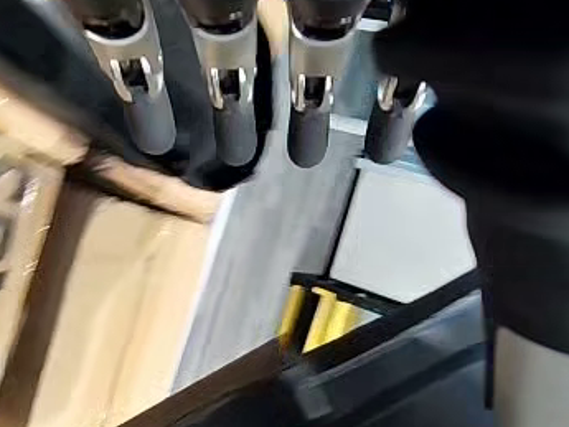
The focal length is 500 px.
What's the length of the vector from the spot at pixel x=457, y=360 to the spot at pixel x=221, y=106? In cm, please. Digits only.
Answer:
10.4
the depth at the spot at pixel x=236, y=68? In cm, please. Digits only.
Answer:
15.1
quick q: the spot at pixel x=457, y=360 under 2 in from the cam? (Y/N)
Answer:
N
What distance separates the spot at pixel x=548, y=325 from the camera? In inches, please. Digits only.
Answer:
2.5
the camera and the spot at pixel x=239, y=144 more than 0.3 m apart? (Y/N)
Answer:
N
